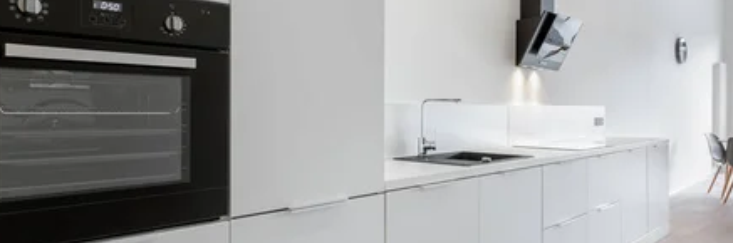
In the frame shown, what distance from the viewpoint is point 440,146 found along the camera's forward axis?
9.42 feet

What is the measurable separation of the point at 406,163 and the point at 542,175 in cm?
71

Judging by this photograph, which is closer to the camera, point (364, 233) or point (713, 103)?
point (364, 233)

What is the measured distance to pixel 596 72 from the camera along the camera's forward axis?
4.48 m

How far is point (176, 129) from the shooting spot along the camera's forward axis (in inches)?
50.8

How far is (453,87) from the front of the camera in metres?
2.99

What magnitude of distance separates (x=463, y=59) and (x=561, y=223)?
1068 millimetres

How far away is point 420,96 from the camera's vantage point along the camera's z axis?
276 centimetres

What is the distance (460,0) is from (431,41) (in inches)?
15.1

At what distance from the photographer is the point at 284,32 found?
1462mm

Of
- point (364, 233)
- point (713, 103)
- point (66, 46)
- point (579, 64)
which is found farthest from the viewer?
point (713, 103)

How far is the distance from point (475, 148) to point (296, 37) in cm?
187

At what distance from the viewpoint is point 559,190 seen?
2713 mm

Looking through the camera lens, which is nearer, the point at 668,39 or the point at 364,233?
the point at 364,233

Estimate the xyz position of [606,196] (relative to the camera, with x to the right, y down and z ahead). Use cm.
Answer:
(148, 47, 317)

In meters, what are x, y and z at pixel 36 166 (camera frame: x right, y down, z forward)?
(-0.66, 0.09, 1.10)

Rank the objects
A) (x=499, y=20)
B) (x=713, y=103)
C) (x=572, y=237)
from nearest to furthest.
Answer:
(x=572, y=237), (x=499, y=20), (x=713, y=103)

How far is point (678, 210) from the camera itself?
5133 millimetres

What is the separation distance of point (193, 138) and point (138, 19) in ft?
0.98

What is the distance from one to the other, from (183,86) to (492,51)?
2.40 meters

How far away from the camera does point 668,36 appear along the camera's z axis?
6013mm

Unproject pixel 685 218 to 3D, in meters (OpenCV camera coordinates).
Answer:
(2.94, 0.90, 4.71)

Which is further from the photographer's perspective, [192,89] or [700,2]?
[700,2]
